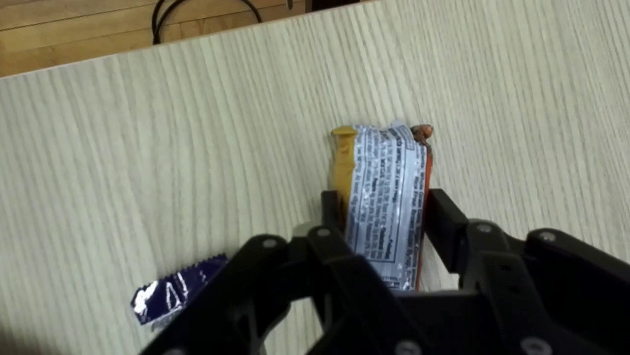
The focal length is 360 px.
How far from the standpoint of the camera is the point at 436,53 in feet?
0.626

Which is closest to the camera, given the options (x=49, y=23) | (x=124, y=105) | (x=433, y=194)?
(x=433, y=194)

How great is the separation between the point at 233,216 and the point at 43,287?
0.096 metres

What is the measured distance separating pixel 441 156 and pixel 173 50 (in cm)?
14.8

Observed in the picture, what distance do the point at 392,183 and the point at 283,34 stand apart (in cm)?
9.6

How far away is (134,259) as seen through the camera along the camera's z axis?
177mm

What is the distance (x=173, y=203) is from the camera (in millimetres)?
179

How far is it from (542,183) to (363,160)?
0.105 meters

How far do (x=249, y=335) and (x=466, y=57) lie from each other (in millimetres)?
172

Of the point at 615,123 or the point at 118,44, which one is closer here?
the point at 615,123

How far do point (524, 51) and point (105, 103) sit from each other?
0.219m

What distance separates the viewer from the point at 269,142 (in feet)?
0.602

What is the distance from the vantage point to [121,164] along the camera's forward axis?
178 mm

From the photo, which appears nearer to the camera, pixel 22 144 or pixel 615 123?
pixel 22 144

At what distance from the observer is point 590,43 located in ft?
0.643

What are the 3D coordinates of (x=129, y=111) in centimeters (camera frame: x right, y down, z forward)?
(-9.3, -3.3, 17.9)

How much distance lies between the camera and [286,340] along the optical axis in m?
0.181

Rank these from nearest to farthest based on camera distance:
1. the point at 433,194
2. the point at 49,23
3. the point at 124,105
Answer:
the point at 433,194 → the point at 124,105 → the point at 49,23

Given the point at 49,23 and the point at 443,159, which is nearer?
the point at 443,159

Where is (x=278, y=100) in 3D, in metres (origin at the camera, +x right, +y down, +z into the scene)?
(-0.020, -0.040, 0.184)

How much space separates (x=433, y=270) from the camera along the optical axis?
18.8cm

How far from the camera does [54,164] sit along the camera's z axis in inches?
6.92

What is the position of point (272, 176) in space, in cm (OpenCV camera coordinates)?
(-2.3, -0.1, 18.3)
